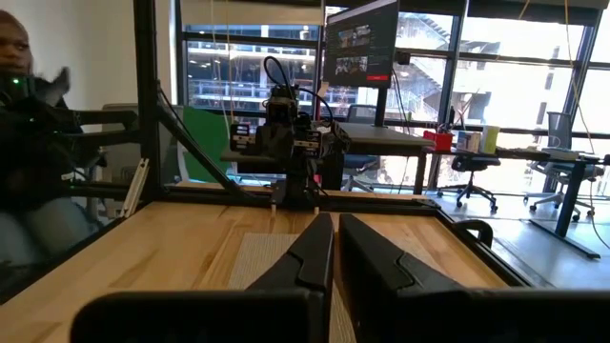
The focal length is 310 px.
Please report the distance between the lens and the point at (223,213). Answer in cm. 72.3
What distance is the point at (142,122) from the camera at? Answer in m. 0.720
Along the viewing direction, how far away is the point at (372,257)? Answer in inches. 2.9
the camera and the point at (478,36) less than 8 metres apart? yes
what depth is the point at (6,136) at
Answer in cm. 66.6
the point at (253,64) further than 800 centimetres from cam no
